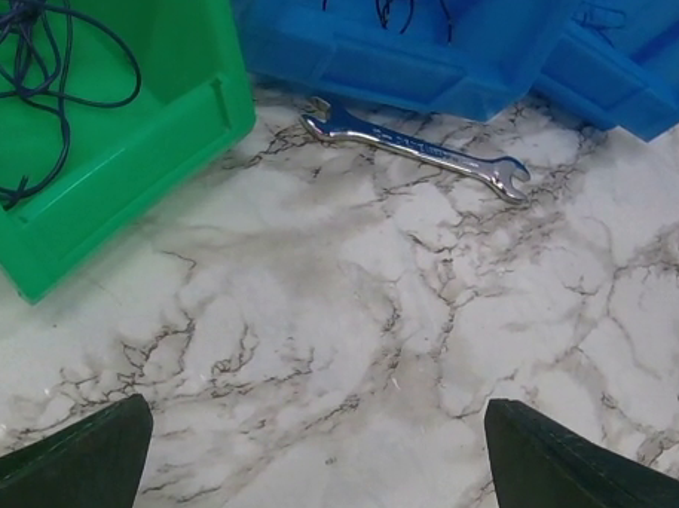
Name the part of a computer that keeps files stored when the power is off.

The storage drive, such as an SSD or hard disk

Must the jaws be moved left so they line up with the small wrench at (416,144)? Answer in JSON.

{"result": false}

How far is it, along the gripper's heading, from the fingertips to the small wrench at (416,144) (cm)? Answer in JSON.

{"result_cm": 21.3}

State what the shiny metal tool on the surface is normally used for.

It is a wrench, normally used for tightening or loosening nuts and bolts.

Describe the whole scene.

A shiny open-ended wrench lies on a white marble-patterned surface with brown and grey veins. A green bin holding dark cable is at the upper left, and blue bins line the top and upper right. Two dark gripper fingers reach in from the bottom corners.

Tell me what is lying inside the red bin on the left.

The bin on the left is green, not red, and it has dark cable in it.

